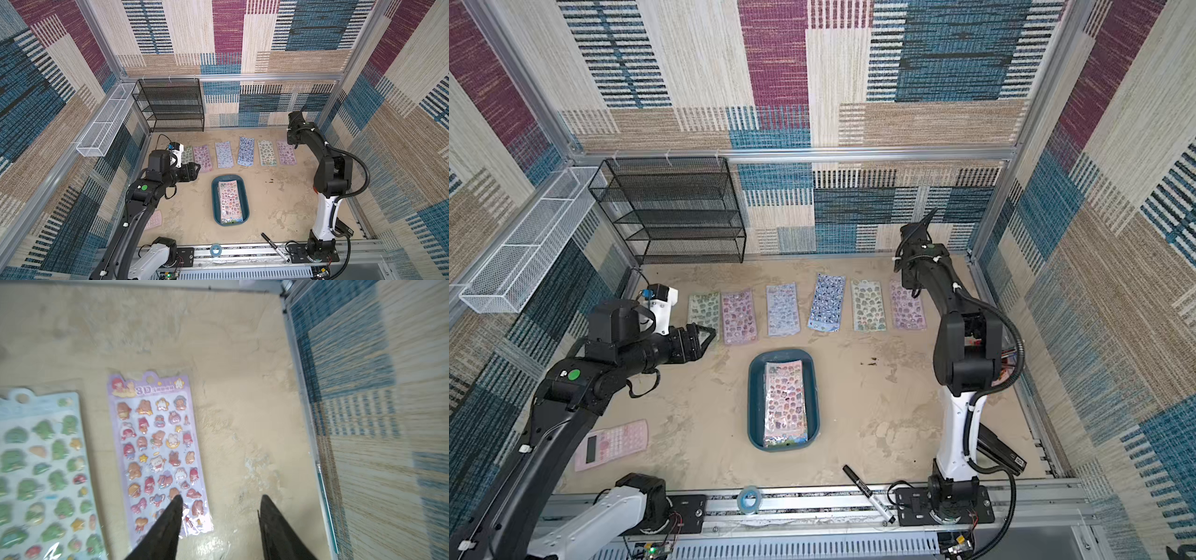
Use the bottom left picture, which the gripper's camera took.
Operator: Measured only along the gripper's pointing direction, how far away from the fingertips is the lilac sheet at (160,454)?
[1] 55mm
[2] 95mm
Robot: 2
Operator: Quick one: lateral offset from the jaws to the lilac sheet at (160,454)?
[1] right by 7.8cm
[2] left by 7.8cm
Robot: 2
